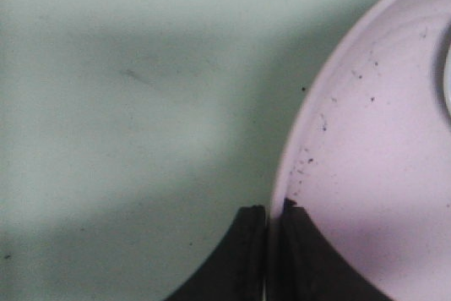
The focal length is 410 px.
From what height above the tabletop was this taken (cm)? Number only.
16.7

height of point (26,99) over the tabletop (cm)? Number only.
0.0

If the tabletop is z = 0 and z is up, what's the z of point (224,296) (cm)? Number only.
9.1

